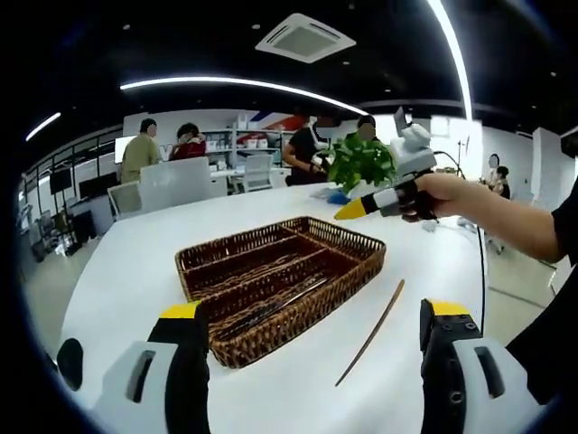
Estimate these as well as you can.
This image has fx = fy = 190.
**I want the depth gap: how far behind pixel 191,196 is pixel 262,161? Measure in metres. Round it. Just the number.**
1.6

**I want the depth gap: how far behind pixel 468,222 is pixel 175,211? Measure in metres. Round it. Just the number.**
0.2

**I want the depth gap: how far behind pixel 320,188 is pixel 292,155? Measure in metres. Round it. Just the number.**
0.3

